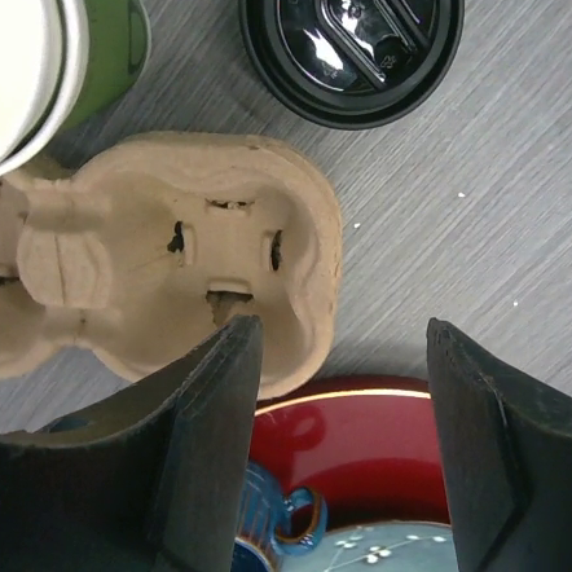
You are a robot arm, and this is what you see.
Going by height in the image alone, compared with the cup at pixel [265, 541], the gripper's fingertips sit higher.
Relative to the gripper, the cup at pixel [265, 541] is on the left.
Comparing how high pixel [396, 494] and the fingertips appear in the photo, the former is lower.
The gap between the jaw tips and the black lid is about 11.2 centimetres.
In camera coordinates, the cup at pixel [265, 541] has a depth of 26.3 centimetres.
